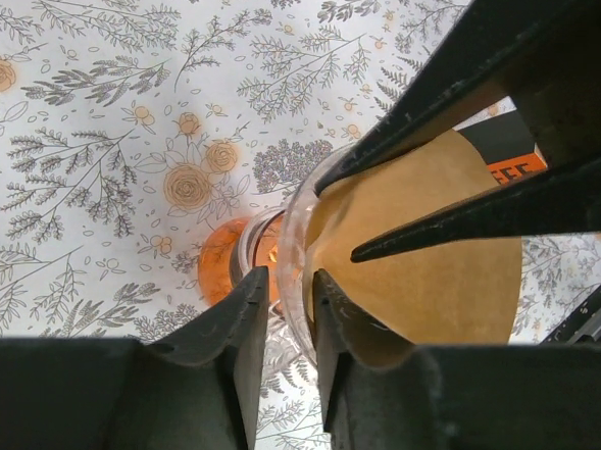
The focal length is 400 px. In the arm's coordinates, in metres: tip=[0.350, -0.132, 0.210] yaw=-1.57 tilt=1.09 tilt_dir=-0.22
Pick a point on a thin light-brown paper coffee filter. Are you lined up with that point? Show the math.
Thin light-brown paper coffee filter: pixel (452, 293)
Spot straight below the gripper: (200, 287)
Error right in the image ≈ 0.062 m
Error up in the image ≈ -0.005 m
Image right, in the arm's axes = (cos(yaw), sin(yaw)) = (cos(-1.57), sin(-1.57)) = (0.001, -1.000)
Image up, in the arm's axes = (-sin(yaw), cos(yaw)) = (1.000, 0.001)
Move = error right × image right + error up × image up = 0.062 × (0.001, -1.000) + (-0.005) × (1.000, 0.001) = (-0.005, -0.062) m
Goal = tip + move = (0.350, -0.132) + (-0.005, -0.062) = (0.345, -0.194) m
Length of the move = √((-0.005)² + (-0.062)²) = 0.062 m
Lined up (within 0.02 m)? 0.062 ≥ 0.02, so no
